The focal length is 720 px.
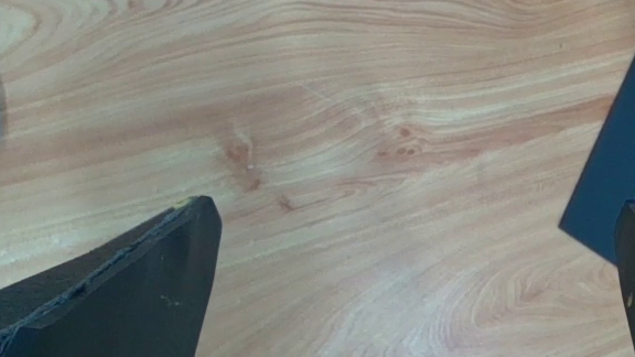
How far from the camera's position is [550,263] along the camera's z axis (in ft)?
1.33

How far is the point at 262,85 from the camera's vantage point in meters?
0.39

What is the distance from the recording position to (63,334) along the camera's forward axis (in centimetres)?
9.2

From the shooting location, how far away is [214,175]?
0.37m

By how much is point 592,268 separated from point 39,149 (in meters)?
0.31

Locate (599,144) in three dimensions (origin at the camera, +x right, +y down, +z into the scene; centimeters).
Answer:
(17.6, -2.1, 42.6)

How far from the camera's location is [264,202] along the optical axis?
377 millimetres

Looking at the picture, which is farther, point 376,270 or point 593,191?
point 593,191

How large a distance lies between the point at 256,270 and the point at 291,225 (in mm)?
29

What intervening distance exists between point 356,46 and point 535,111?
0.382 ft

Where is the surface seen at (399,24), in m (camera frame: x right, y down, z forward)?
(0.049, -0.090, 0.411)

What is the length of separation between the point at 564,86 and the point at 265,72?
18.6 cm

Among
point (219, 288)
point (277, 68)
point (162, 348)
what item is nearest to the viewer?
point (162, 348)

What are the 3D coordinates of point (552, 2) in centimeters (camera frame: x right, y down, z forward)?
(15.1, -11.3, 43.7)

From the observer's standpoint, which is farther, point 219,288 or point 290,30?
point 290,30

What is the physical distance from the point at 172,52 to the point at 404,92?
127 millimetres

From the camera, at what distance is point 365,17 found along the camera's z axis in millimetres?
407

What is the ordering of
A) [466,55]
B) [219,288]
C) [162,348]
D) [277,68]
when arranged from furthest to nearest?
[466,55], [277,68], [219,288], [162,348]

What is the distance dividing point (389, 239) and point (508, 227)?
0.238 feet

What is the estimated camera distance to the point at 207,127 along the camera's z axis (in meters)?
0.38

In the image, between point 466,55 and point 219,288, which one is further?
point 466,55

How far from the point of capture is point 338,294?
1.238ft

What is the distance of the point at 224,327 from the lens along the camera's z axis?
363mm
